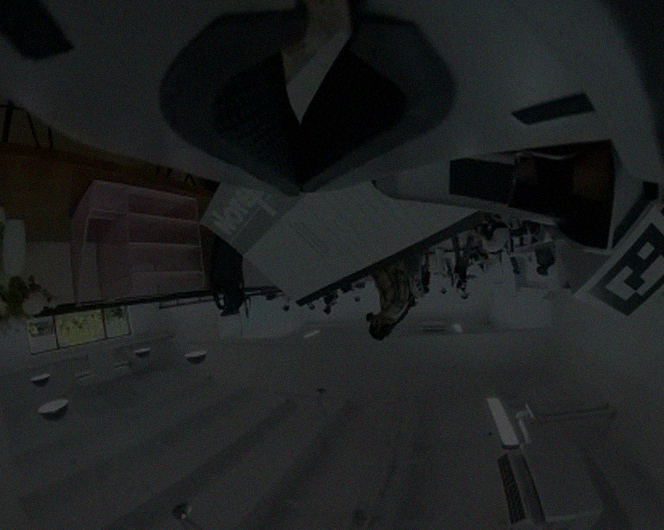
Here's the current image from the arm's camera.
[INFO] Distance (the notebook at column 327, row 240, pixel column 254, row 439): 4.7 m
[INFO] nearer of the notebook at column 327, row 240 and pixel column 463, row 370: The notebook at column 327, row 240
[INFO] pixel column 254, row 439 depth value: 3.5 m
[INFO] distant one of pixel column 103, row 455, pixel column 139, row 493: Pixel column 103, row 455
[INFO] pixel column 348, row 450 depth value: 3.1 m
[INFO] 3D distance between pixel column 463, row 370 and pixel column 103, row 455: 6.7 m
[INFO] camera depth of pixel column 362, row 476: 2.5 m
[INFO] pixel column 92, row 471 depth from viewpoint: 1.8 m
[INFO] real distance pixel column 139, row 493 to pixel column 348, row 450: 3.2 m
